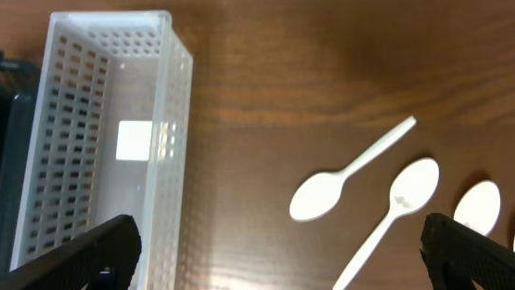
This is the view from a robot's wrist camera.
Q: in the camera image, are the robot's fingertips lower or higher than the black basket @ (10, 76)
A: The robot's fingertips are lower in the camera image.
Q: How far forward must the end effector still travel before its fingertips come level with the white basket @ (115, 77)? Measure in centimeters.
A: I'd say 29 cm.
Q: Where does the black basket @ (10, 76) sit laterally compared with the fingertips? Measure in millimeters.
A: That's 280 mm to the left.
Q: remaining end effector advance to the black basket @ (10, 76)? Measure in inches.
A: 9 in ahead.
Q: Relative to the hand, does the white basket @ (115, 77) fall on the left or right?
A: For the white basket @ (115, 77), it's left.
